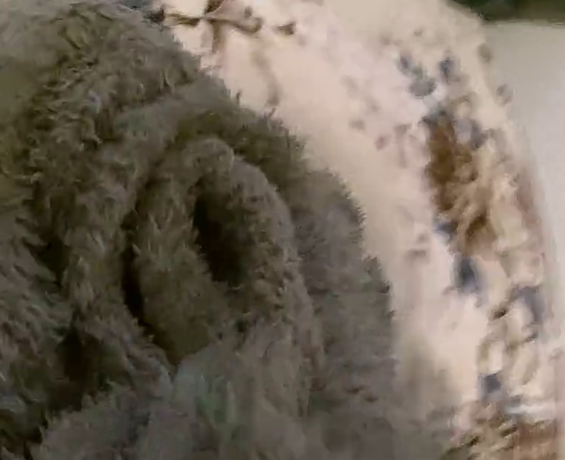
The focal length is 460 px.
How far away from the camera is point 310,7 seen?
37.5 centimetres

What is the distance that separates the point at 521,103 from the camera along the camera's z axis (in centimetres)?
74.0

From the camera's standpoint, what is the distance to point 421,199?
1.270 feet

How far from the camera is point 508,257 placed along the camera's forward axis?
19.13 inches

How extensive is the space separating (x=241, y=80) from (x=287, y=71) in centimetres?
4.9

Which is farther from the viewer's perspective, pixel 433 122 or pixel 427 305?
pixel 433 122

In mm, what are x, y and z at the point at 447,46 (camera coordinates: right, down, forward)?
(223, -238, 541)

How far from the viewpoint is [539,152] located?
28.07 inches

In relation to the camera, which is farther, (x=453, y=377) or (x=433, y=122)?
(x=433, y=122)

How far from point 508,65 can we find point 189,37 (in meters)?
0.719

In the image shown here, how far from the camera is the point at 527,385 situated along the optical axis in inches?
17.81

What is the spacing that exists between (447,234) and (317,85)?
0.171 m

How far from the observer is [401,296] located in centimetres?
33.0

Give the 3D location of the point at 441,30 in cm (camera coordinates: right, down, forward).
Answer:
(22.3, -26.4, 54.9)

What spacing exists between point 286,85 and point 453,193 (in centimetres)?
20.6

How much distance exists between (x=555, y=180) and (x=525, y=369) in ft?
1.262

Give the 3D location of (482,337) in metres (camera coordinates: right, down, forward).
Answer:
(0.192, 0.090, 0.398)

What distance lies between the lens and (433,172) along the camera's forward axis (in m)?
0.416

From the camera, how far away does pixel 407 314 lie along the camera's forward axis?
329 millimetres

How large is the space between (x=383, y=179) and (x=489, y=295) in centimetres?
17.4
